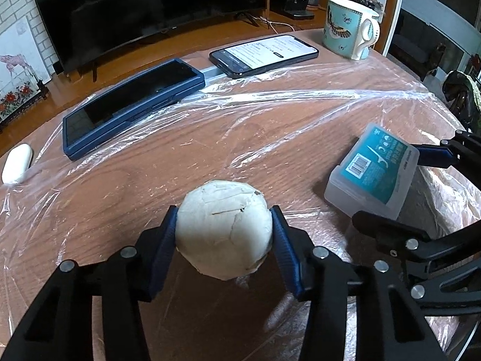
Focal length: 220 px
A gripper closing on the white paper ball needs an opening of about 4.7 centimetres.
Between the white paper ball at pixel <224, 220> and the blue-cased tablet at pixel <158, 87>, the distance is 15.3 centimetres.
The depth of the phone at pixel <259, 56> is 23.7 centimetres.
